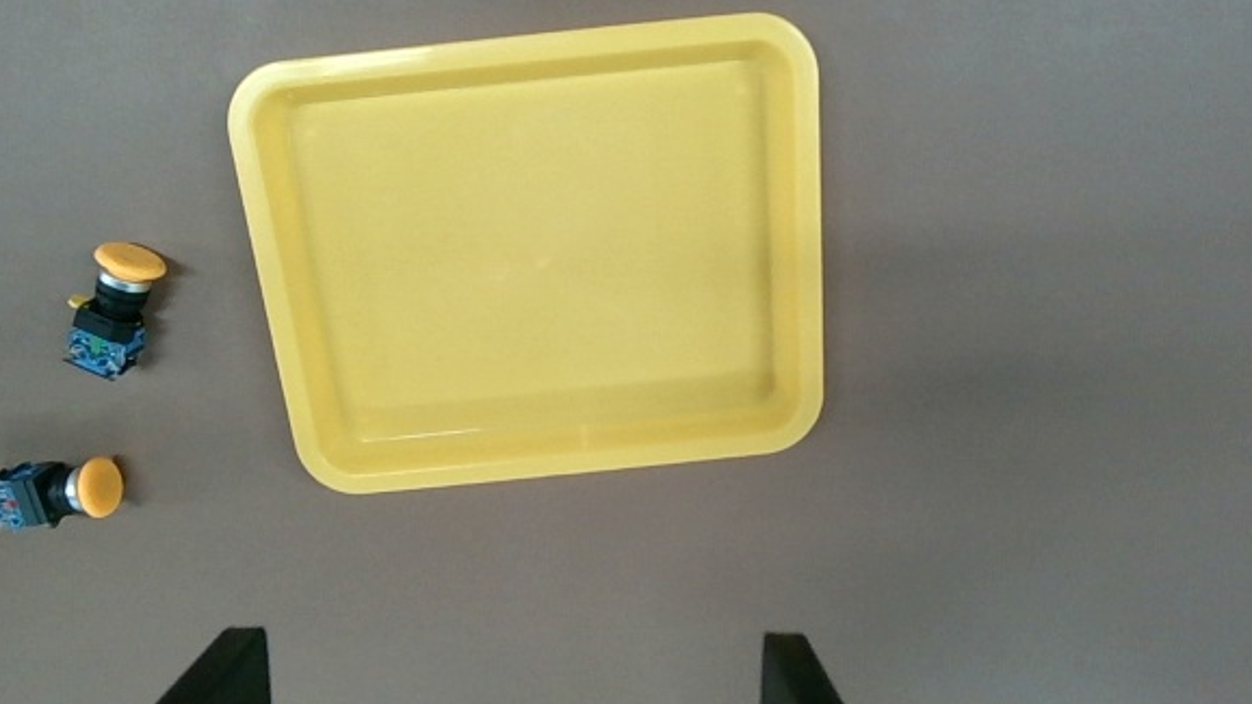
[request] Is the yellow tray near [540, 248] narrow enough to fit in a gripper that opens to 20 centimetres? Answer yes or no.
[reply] no
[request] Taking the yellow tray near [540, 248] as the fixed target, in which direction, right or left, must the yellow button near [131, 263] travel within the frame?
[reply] right
